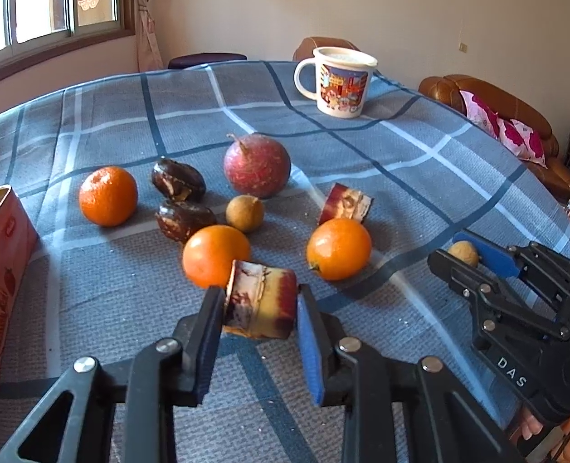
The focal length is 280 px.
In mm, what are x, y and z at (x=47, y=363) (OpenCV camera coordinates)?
(-122, 72, 93)

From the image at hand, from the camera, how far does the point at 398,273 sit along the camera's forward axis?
0.167 metres

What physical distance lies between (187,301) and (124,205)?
0.086 m

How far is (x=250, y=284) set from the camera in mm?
111

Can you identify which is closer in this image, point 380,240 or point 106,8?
point 380,240

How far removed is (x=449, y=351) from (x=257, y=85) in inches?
16.39

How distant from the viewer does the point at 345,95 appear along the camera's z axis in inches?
14.30

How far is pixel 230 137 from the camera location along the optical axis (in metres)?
0.293

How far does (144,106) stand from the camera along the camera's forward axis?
31.3cm

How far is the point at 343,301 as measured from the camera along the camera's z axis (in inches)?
6.14

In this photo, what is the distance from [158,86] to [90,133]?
12.4 cm

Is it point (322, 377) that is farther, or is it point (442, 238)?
point (442, 238)

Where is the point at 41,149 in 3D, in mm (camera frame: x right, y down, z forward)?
(-292, -99, 228)

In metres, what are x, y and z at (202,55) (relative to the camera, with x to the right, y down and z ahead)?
(-0.622, -1.395, 1.797)

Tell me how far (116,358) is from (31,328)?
6.4 cm

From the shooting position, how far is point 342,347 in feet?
0.258

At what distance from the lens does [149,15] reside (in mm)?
1528

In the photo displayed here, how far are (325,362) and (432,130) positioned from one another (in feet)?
1.197

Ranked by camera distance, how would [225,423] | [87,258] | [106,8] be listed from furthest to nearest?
[106,8], [87,258], [225,423]

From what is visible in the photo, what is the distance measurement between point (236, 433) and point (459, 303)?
0.160m

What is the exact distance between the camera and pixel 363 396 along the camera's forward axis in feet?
0.191

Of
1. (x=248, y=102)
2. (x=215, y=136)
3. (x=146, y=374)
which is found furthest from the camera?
(x=248, y=102)
